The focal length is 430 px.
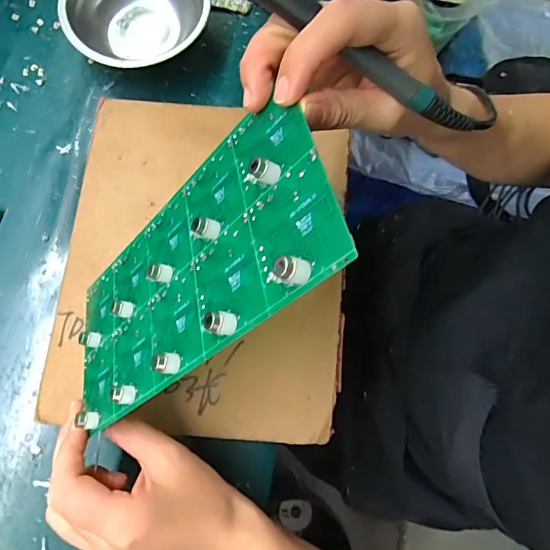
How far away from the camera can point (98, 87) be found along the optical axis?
0.372 metres

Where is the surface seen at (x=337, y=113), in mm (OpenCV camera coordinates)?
(29, -76, 196)

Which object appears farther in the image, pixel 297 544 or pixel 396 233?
pixel 396 233

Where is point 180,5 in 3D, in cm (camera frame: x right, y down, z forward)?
(-9.2, -26.1, 38.5)

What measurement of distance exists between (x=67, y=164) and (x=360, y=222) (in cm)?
40.4

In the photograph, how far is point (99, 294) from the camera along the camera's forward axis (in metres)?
0.310

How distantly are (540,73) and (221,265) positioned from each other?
2.924 feet

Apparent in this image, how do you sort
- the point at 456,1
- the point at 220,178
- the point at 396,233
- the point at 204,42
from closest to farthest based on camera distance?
the point at 220,178 → the point at 204,42 → the point at 396,233 → the point at 456,1

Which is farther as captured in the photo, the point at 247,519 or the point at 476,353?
the point at 476,353

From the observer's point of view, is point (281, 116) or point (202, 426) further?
point (202, 426)

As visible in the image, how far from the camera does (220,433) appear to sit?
32.3 cm

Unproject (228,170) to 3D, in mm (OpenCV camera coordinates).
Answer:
(-24, -54, 216)

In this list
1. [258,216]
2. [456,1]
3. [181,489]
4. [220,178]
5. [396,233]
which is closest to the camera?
[258,216]

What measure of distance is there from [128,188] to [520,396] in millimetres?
307

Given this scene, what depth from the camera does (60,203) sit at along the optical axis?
35.4cm

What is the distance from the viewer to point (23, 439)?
32.9 cm

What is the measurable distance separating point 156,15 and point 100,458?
0.383m

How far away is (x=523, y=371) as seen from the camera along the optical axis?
283 millimetres

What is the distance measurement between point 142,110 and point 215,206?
0.629 ft

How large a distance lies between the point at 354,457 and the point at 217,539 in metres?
0.288

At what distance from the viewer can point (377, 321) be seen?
1.643 ft

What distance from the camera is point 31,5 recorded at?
0.385 metres

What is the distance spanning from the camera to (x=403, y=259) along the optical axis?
1.724 feet
